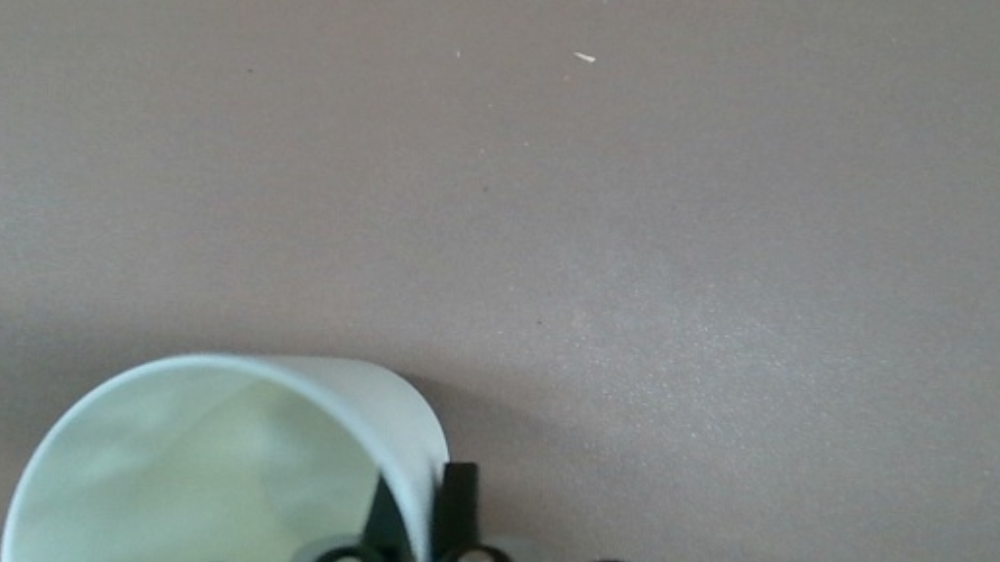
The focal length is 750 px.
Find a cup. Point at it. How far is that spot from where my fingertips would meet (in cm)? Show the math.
Where the fingertips would meet: pixel (428, 499), depth ≈ 16.4 cm
Cup: pixel (198, 460), depth ≈ 19.1 cm
Forward = object depth - fingertip depth = 19.1 - 16.4 = 2.7 cm
Right of the fingertips ≈ -6.0 cm
Down from the fingertips ≈ 0.0 cm
Distance = √(forward² + right² + down²) = √(2.7² + (-6.0)² + 0.0²) = 6.6 cm
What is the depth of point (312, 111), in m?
0.228
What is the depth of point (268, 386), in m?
0.209
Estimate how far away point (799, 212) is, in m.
0.220
